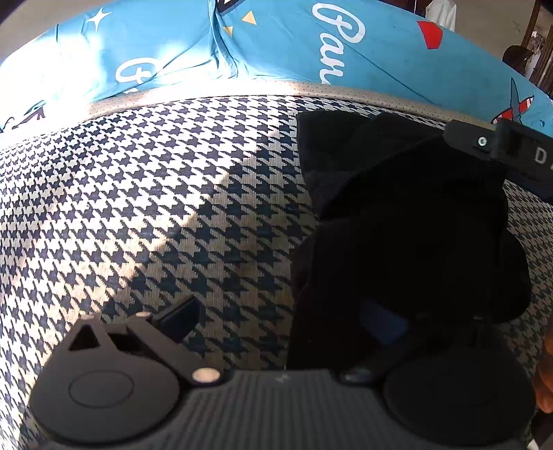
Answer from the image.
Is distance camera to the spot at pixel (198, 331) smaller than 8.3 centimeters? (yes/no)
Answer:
no
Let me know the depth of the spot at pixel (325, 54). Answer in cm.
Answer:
29.6 centimeters
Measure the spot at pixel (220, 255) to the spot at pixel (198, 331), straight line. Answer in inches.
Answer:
2.3 inches
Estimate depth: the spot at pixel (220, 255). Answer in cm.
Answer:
19.0 centimeters
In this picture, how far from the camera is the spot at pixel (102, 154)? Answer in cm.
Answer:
22.9 centimeters
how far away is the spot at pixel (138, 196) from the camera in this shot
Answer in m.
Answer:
0.207 meters
